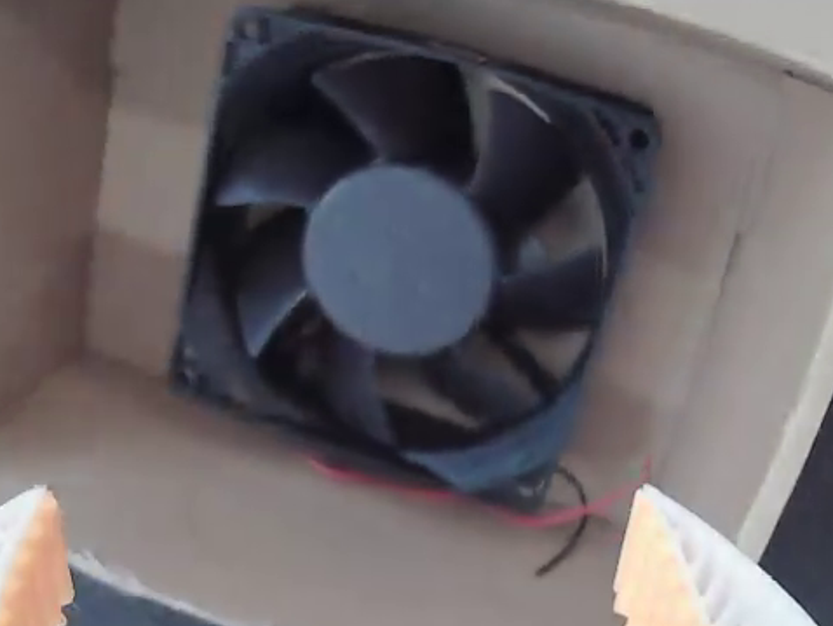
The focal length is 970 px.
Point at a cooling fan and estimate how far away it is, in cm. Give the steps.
Location: (417, 213)
Edges: (202, 207), (605, 305)
Size in pixels = √((605 - 202)² + (305 - 207)²) = 415 px
Real size ≈ 9.0 cm
Distance from the camera = focal length × real size / size in pixels = 970 × 9.0 / 415 = 21.0 cm
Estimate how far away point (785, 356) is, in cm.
14.6
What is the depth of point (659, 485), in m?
0.23
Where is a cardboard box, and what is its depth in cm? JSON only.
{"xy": [46, 58], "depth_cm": 20.0}
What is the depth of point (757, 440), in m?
0.15
